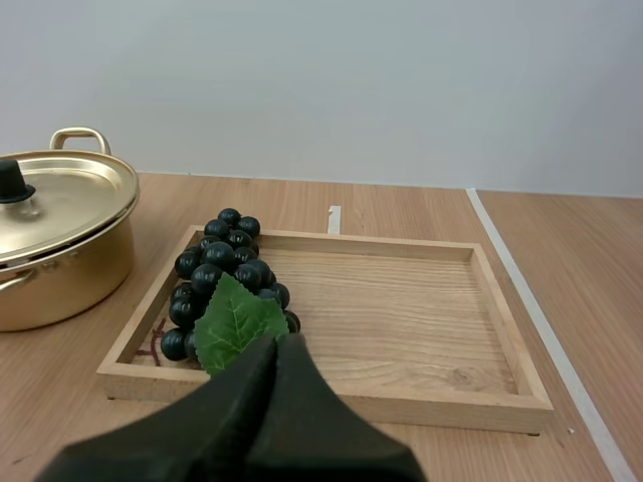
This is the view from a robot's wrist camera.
estimated depth of point 22,28 - 40.3 centimeters
point 364,368 z-depth - 25.2 centimeters
which farther point 211,408 vs point 310,296 - Point 310,296
